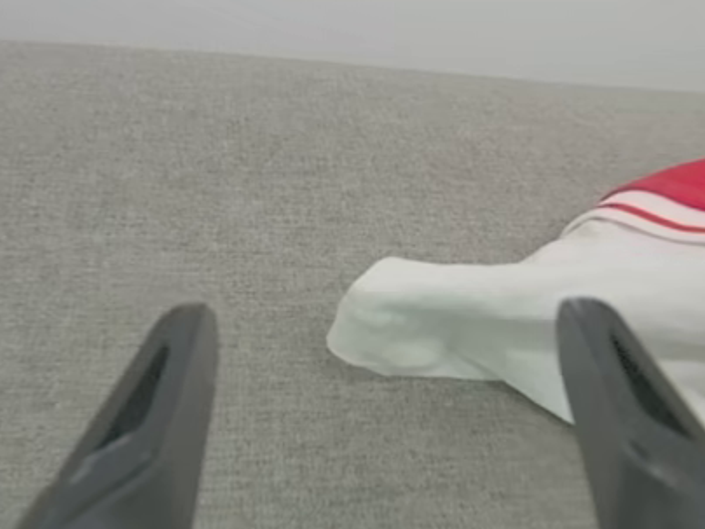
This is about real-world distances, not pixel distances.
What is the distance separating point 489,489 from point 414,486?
0.056ft

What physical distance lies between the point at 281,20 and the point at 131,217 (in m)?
0.281

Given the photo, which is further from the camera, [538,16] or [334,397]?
[538,16]

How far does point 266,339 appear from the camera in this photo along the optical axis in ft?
0.739

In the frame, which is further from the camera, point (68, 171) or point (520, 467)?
point (68, 171)

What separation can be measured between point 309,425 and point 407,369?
29 millimetres

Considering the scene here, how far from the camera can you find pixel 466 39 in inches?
21.17

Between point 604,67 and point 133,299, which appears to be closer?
point 133,299

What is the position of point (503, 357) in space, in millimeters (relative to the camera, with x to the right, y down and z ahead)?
(37, 23, 213)

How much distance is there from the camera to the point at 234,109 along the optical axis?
12.88 inches

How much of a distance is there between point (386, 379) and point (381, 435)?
0.057ft

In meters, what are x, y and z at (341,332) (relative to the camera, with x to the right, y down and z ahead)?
(-0.003, 0.016, 0.211)

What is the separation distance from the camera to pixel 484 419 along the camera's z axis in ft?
0.694

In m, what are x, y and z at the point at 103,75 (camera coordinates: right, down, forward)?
(-0.099, -0.075, 0.342)

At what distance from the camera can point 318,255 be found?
0.254m

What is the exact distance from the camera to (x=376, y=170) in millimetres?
298

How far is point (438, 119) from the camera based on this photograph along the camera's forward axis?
0.334m

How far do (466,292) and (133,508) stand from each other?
0.413 feet

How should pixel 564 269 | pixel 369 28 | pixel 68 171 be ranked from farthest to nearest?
1. pixel 369 28
2. pixel 68 171
3. pixel 564 269

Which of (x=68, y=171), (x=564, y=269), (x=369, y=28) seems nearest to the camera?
(x=564, y=269)

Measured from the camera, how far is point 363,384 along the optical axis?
0.217m

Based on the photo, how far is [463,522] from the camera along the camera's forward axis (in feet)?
0.622

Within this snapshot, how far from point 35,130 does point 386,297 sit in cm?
16.7
